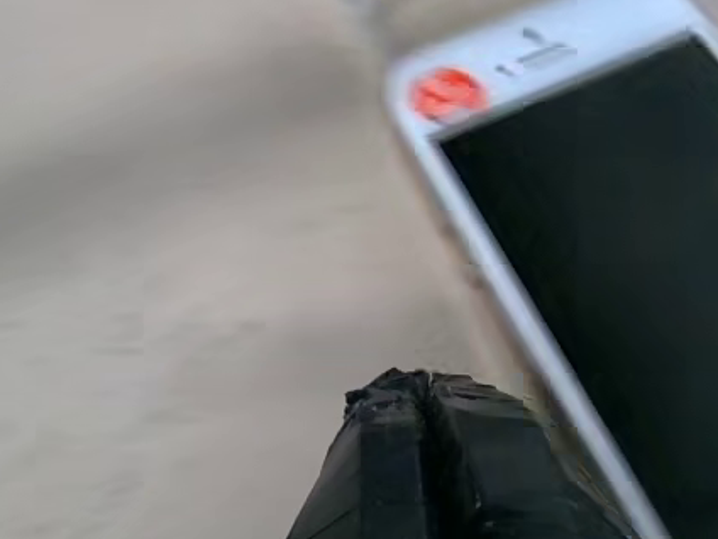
Find the true width of the red sticker located at (446, 92). I need it in millimeters. Return JSON.
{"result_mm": 13}
Need depth of the red sticker located at (446, 92) from the camera. I need it in millimeters. Return JSON.
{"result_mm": 125}
